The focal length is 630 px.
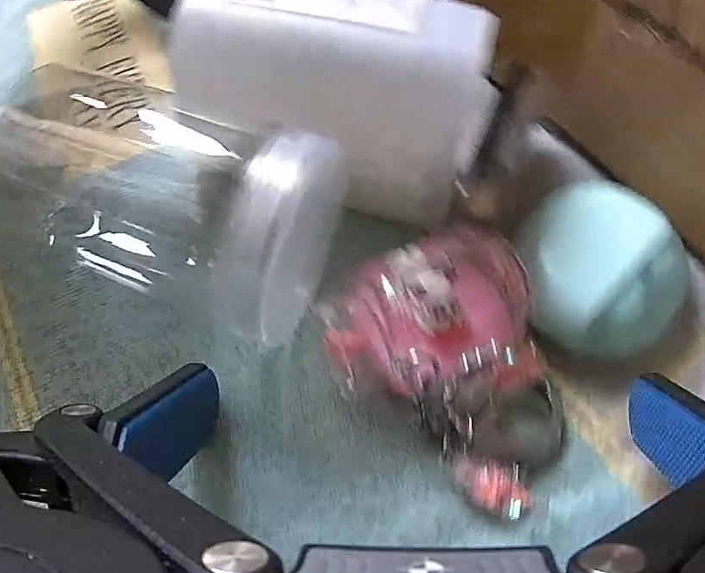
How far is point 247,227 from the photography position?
0.135m

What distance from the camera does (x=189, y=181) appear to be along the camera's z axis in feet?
0.475

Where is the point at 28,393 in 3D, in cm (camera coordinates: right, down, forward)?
(-8.8, 3.0, 15.5)

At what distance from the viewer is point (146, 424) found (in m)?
0.106

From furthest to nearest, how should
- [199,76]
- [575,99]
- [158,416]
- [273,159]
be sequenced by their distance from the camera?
[575,99] → [199,76] → [273,159] → [158,416]

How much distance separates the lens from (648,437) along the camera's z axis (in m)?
0.119

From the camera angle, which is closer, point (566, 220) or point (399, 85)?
point (399, 85)

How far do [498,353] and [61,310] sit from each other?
121 millimetres

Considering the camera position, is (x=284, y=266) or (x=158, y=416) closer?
(x=158, y=416)

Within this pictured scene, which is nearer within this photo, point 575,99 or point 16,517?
point 16,517

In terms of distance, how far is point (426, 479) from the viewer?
0.499 ft

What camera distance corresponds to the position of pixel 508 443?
15.6 centimetres

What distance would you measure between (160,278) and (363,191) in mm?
63

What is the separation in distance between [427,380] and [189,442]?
0.059 m

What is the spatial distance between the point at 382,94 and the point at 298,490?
3.89 inches

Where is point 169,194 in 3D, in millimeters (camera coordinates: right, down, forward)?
(-43, -21, 145)

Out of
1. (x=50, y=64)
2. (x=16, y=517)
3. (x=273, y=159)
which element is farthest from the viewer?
(x=50, y=64)

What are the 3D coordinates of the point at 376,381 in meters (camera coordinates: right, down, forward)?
(0.006, 0.023, 0.156)

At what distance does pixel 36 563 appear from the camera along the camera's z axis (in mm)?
56

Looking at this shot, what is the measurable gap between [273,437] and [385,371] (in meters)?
0.033

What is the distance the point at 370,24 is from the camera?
0.151 m

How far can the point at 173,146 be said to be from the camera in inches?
5.87

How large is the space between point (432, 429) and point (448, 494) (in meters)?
0.017
